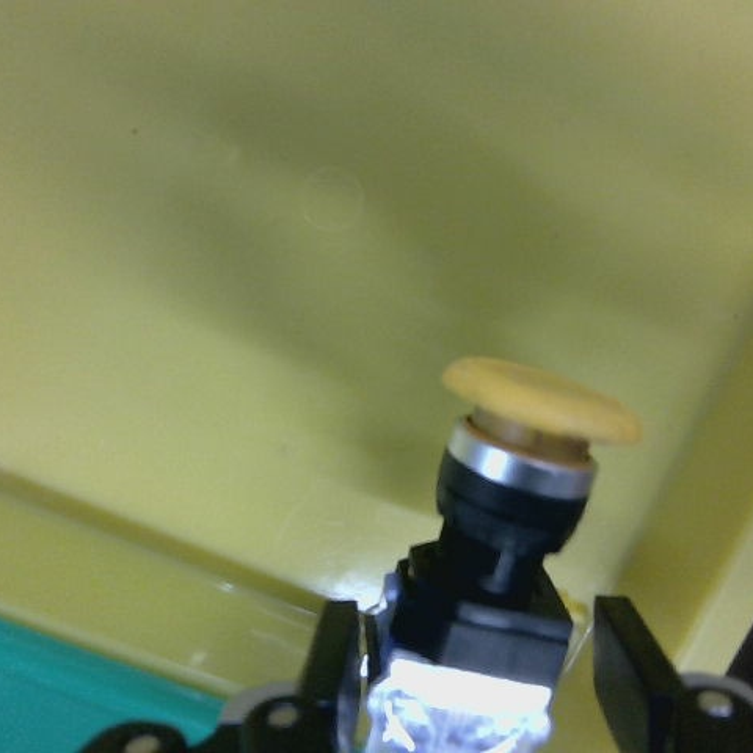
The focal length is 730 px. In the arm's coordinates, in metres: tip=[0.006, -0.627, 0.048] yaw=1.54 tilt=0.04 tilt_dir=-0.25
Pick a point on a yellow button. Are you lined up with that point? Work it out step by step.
Yellow button: at (518, 469)
Where the gripper would land: (475, 644)
Error right in the image: about 0.008 m
Error up in the image: about 0.042 m
Image right, in the arm's axes = (cos(yaw), sin(yaw)) = (cos(1.54), sin(1.54)) = (0.031, 1.000)
Image up, in the arm's axes = (-sin(yaw), cos(yaw)) = (-1.000, 0.031)
Move = error right * image right + error up * image up = 0.008 * (0.031, 1.000) + 0.042 * (-1.000, 0.031) = (-0.042, 0.009) m
Goal = tip + move = (0.006, -0.627) + (-0.042, 0.009) = (-0.036, -0.618) m
Distance to move = sqrt((-0.042)^2 + 0.009^2) = 0.043 m
Lined up (within 0.02 m)? 0.043 >= 0.02, so no
